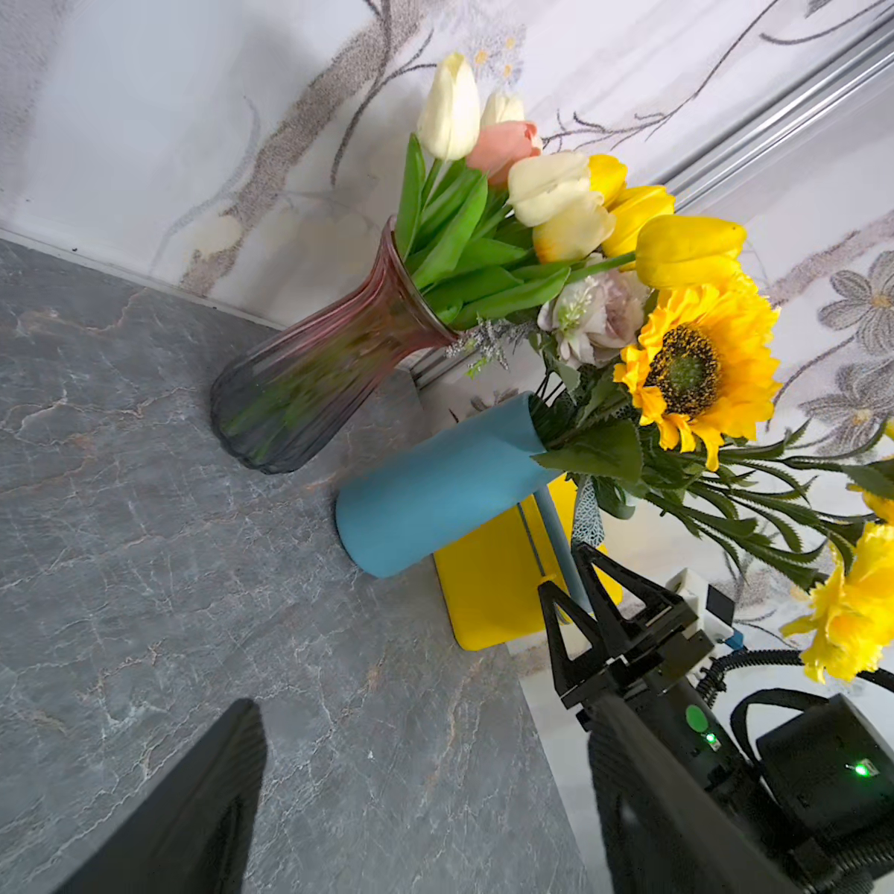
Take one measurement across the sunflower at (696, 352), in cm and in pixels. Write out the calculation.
Physical span ≈ 8.5 cm
Opposite edges: (656, 306), (757, 423)
Span in pixels = √((757 - 656)² + (423 - 306)²) = 155 px
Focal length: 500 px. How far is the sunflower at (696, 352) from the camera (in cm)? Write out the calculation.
Depth = focal length × physical span / span in pixels = 500 × 8.5 / 155 = 27.4 cm
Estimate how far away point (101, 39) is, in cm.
29.8
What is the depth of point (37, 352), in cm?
32.4
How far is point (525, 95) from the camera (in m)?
0.451
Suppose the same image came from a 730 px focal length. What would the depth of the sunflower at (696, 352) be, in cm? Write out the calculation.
Depth = focal length × physical span / span in pixels = 730 × 8.5 / 155 = 40.0 cm
